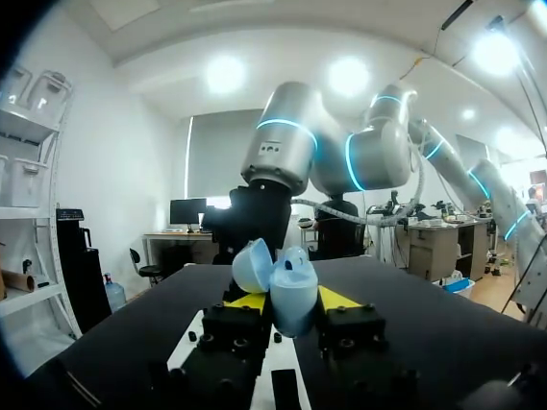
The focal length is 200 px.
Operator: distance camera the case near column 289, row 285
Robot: It's roughly 10.3 centimeters from the lens.
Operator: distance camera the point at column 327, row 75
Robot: It's roughly 192.5 centimeters from the lens.
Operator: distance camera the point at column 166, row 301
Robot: It's roughly 35.0 centimeters from the lens.
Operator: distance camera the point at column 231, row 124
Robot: It's roughly 277.0 centimeters from the lens.
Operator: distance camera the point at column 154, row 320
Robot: It's roughly 26.6 centimeters from the lens.
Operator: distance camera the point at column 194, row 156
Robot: It's roughly 275.3 centimeters from the lens.
